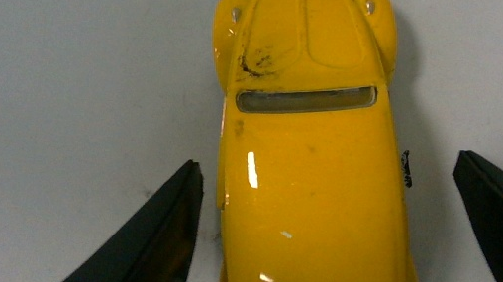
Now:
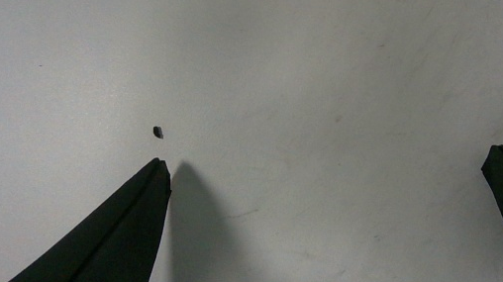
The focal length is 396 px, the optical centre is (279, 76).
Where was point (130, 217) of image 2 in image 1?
on the gripper
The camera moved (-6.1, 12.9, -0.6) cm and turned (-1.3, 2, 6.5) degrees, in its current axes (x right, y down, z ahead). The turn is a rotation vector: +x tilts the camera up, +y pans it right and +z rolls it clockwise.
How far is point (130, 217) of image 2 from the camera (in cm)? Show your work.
Match in image 1: it moves with the camera, so can't triangulate
Depth by eye ~ 8.1 cm
